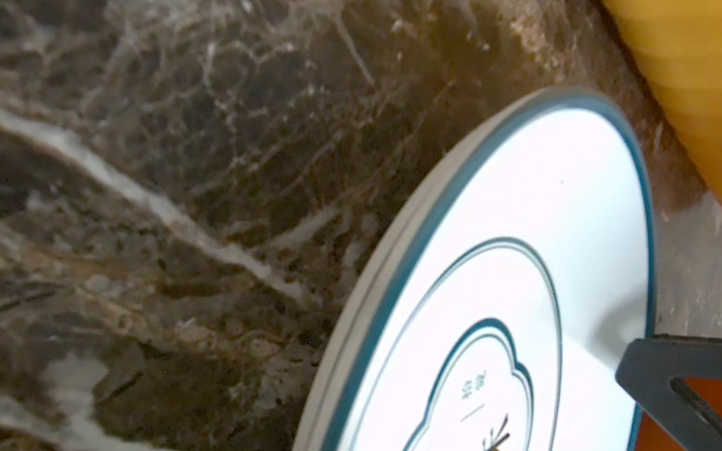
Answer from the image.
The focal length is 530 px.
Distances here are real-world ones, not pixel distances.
The spot at pixel x=5, y=5 and the spot at pixel x=541, y=299 sit about 15.6 cm from each other.
The distance between the lens and the spot at pixel x=5, y=5 is 7.4 cm.
Comparing the spot at pixel x=207, y=445 and the spot at pixel x=454, y=35, the more distant object is the spot at pixel x=454, y=35.
Of the spot at pixel x=479, y=83 and the spot at pixel x=461, y=303, nearest the camera position is the spot at pixel x=461, y=303.
The distance of the spot at pixel x=461, y=303 from the spot at pixel x=207, y=445 is about 7.4 cm.
Of the spot at pixel x=541, y=299 and the spot at pixel x=452, y=347, the one farther from the camera is the spot at pixel x=541, y=299.
Measured in 3D, the distance from the spot at pixel x=452, y=347 to the spot at pixel x=454, y=35 is 7.9 cm.
